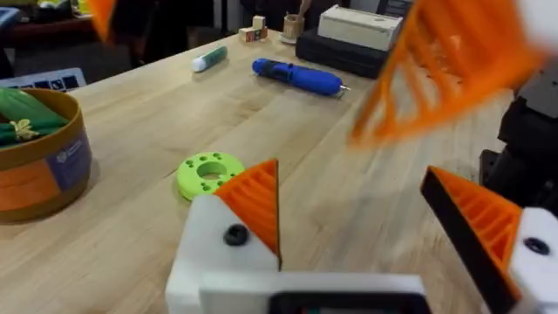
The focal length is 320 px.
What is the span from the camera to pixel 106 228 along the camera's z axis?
0.347m

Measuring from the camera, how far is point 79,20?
1.300 m

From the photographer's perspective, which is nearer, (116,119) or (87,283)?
(87,283)

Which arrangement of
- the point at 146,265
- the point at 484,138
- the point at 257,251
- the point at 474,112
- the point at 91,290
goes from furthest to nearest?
the point at 474,112 → the point at 484,138 → the point at 146,265 → the point at 91,290 → the point at 257,251

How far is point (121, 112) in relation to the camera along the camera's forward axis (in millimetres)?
549

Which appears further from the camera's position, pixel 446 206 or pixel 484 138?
pixel 484 138

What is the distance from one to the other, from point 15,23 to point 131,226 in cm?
127.9

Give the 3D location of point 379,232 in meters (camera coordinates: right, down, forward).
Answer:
(0.124, 0.087, 0.382)

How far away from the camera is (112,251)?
0.326m

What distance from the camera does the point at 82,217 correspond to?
0.356 meters

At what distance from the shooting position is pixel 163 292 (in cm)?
29.6

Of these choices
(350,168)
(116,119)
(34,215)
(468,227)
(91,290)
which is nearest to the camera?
(468,227)

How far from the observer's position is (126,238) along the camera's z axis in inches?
13.40

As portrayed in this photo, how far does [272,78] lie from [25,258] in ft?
1.811

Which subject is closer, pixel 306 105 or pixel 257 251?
pixel 257 251

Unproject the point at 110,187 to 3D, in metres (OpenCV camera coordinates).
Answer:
(-0.209, 0.034, 0.400)

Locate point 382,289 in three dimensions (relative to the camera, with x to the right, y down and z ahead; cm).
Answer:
(3.4, 4.2, 10.2)

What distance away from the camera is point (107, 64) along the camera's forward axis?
2.901m

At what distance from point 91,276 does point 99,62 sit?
3186 millimetres

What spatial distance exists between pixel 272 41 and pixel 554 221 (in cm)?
91.5

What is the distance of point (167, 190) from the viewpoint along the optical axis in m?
0.404

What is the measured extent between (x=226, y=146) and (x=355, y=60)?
17.56 inches

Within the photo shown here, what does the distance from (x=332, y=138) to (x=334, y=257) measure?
24.7 centimetres
